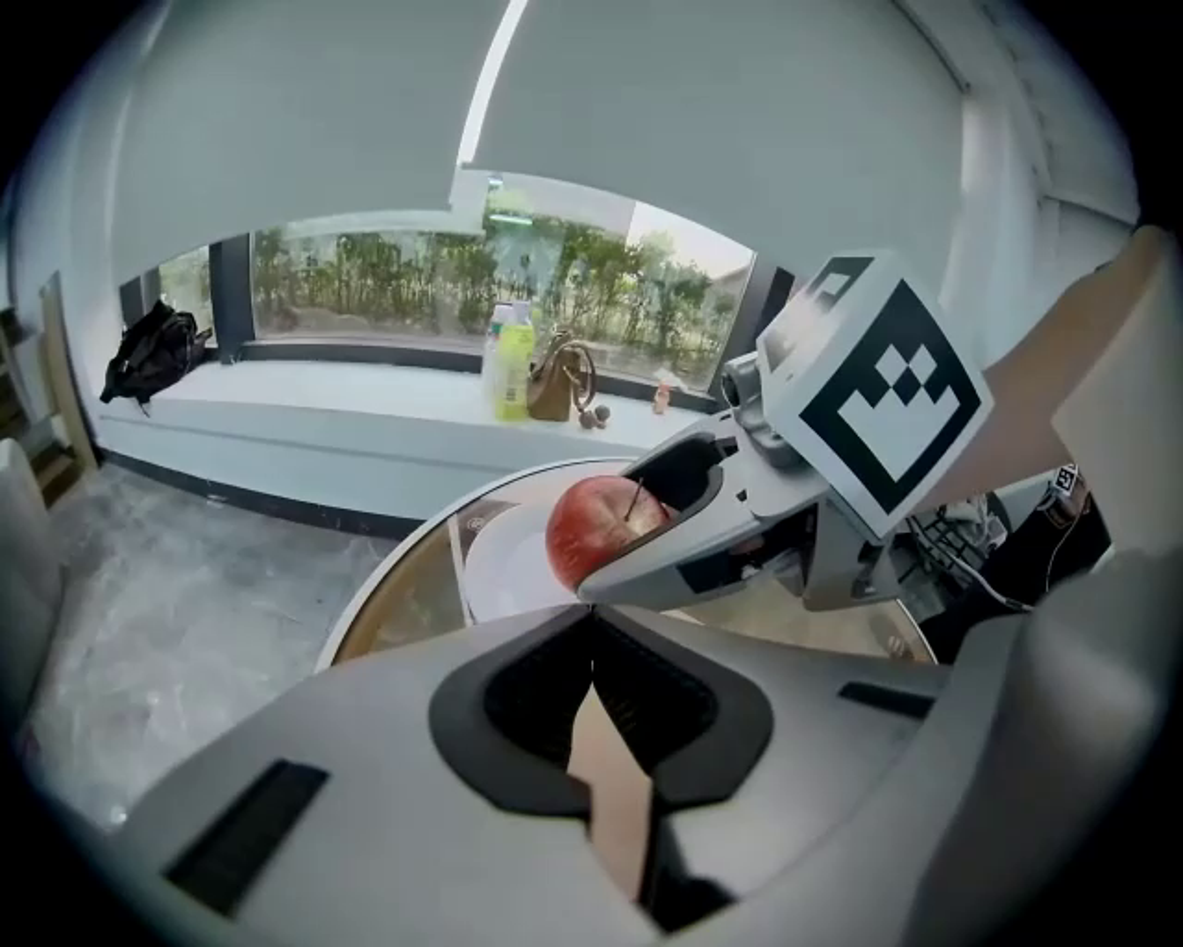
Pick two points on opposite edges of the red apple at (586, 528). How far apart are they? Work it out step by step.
Actual size ~ 7.2 cm
Endpoints: (547, 557), (643, 488)
Size in pixels = sqrt((643 - 547)**2 + (557 - 488)**2) = 118 px
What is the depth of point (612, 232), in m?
0.66
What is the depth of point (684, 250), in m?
0.70
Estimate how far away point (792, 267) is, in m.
0.57
